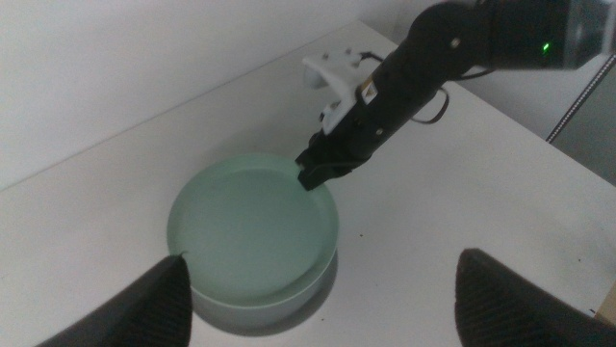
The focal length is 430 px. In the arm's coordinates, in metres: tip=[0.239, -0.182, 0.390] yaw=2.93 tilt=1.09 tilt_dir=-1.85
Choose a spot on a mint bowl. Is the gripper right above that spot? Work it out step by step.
Mint bowl: pixel (252, 226)
Going straight down, the gripper lands: below the image
Gap right in the image ≈ -0.035 m
Gap up in the image ≈ 0.225 m
Image right, in the arm's axes = (cos(yaw), sin(yaw)) = (cos(2.93), sin(2.93)) = (-0.978, 0.210)
Image up, in the arm's axes = (-sin(yaw), cos(yaw)) = (-0.210, -0.978)
Move = gap right × image right + gap up × image up = -0.035 × (-0.978, 0.210) + 0.225 × (-0.210, -0.978) = (-0.013, -0.227) m
Target = tip + move = (0.239, -0.182) + (-0.013, -0.227) = (0.226, -0.409) m
Distance to move = √((-0.013)² + (-0.227)²) = 0.227 m
Lined up (within 0.02 m)? 0.227 ≥ 0.02, so no
